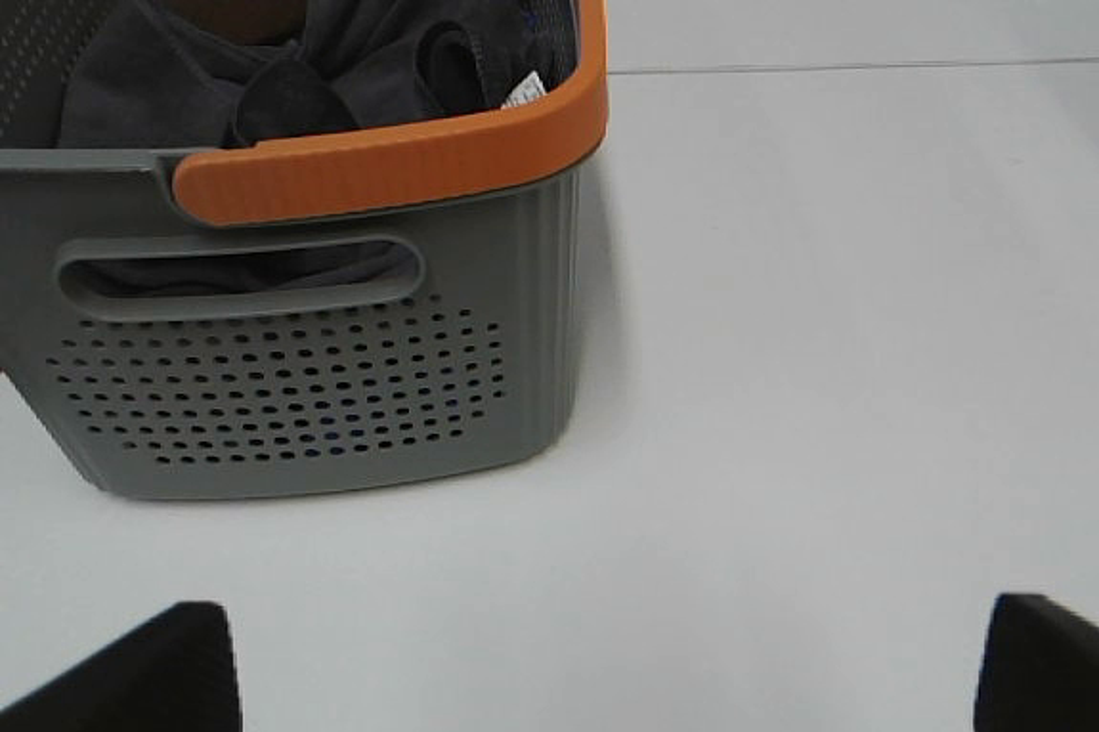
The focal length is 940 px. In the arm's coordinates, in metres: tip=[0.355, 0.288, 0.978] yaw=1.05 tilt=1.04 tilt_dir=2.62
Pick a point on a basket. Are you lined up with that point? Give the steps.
Basket: at (304, 385)
Spot straight below the gripper: below the image
Offset right in the image ≈ -0.116 m
Offset up in the image ≈ 0.196 m
Image right, in the arm's axes = (cos(yaw), sin(yaw)) = (cos(1.05), sin(1.05)) = (0.498, 0.867)
Image up, in the arm's axes = (-sin(yaw), cos(yaw)) = (-0.867, 0.498)
Move = offset right × image right + offset up × image up = -0.116 × (0.498, 0.867) + 0.196 × (-0.867, 0.498) = (-0.228, -0.003) m
Goal = tip + move = (0.355, 0.288) + (-0.228, -0.003) = (0.127, 0.285) m
Distance to move = √((-0.228)² + (-0.003)²) = 0.228 m
Lined up (within 0.02 m)? 0.228 ≥ 0.02, so no
